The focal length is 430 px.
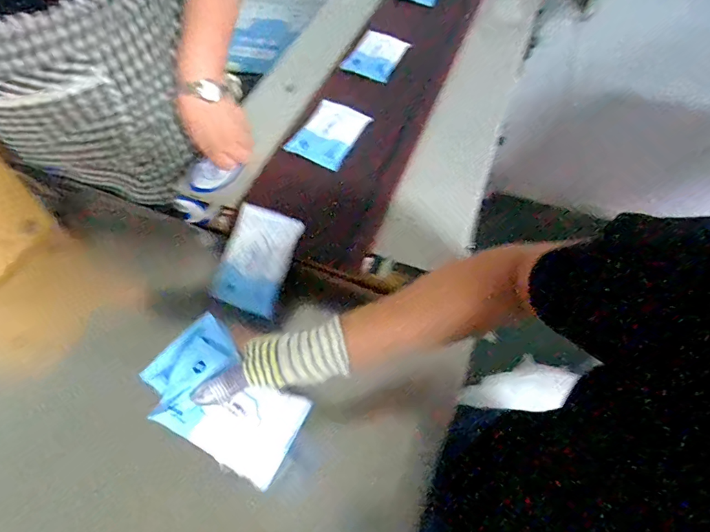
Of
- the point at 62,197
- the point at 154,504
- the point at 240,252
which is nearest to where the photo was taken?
the point at 240,252

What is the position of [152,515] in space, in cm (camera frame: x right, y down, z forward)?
(-38.1, 47.0, 80.9)

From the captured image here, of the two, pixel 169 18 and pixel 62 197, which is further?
pixel 62 197

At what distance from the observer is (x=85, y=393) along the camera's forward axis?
0.776 meters

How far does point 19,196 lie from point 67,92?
0.686 ft

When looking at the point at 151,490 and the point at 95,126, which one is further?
the point at 151,490

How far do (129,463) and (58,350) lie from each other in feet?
0.836

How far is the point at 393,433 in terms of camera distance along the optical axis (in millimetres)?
610

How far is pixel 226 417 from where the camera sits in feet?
1.335

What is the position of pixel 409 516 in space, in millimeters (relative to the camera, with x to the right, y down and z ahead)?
(74, 342, 586)

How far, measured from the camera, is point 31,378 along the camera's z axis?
0.716 m

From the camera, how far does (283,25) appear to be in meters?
1.448

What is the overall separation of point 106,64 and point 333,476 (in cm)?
63.6

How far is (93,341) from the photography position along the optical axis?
2.575 ft

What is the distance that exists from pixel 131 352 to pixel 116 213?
270 millimetres

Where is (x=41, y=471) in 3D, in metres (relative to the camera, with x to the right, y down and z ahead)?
(-0.547, 0.359, 0.751)

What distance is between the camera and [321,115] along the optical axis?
73.0cm

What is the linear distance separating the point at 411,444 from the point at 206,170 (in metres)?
0.518

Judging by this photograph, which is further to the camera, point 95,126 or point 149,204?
point 149,204

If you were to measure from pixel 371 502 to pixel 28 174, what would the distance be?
71.7cm

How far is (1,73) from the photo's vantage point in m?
0.525

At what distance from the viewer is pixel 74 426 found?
0.769 metres

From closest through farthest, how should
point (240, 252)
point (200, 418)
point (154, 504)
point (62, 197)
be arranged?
point (200, 418)
point (240, 252)
point (62, 197)
point (154, 504)
